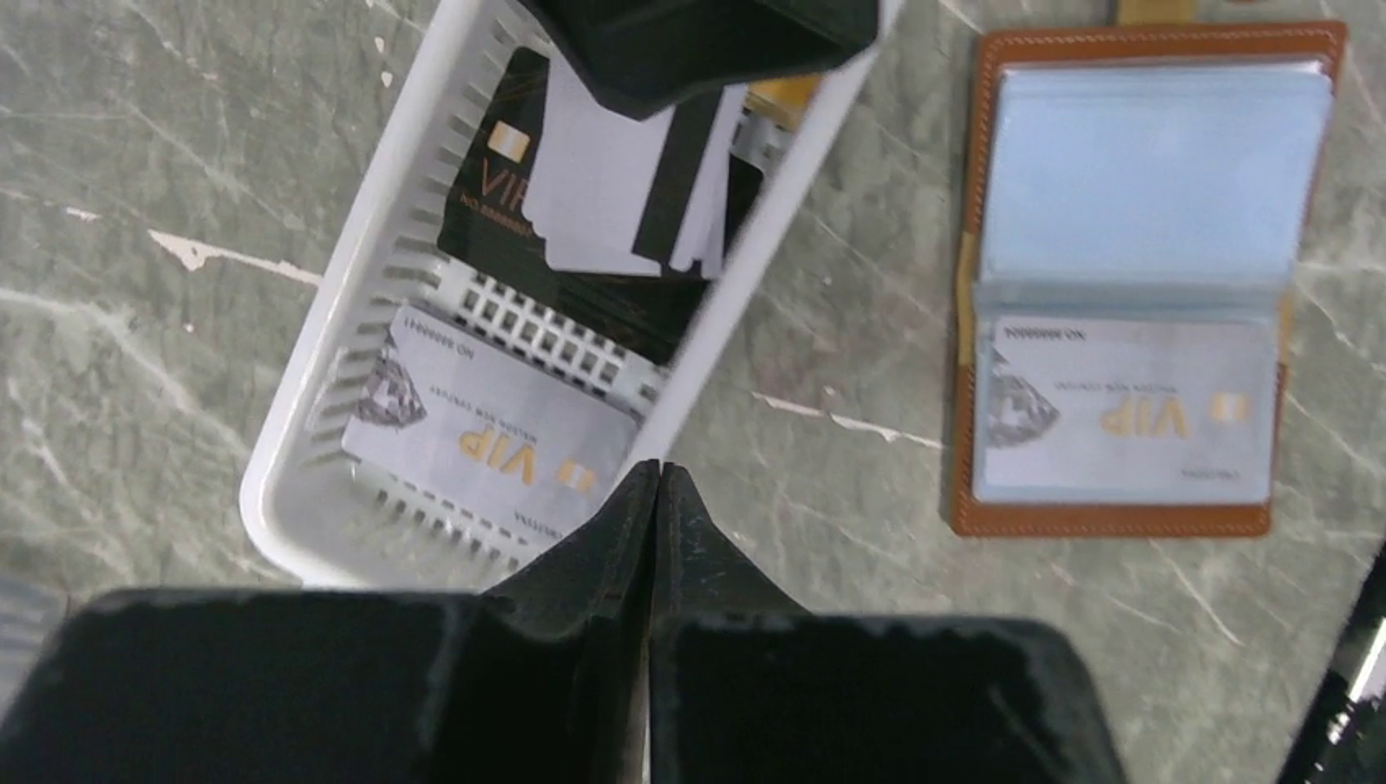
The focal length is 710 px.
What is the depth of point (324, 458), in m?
0.229
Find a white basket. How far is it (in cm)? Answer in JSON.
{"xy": [344, 523], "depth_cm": 23.9}
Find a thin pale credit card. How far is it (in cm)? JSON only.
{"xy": [1123, 404], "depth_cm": 22.2}
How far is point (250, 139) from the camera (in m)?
0.233
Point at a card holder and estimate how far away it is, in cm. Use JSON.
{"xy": [1138, 260], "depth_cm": 21.4}
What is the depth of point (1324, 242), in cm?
22.2
